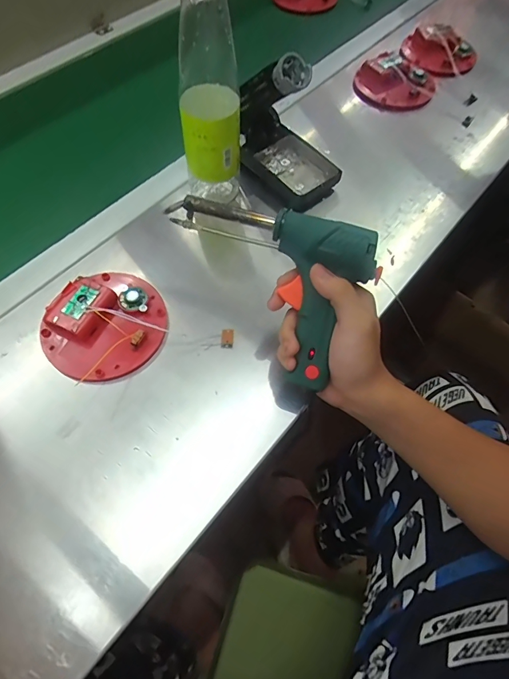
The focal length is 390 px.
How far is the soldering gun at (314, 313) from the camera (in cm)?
34.6
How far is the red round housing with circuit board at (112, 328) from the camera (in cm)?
39.1
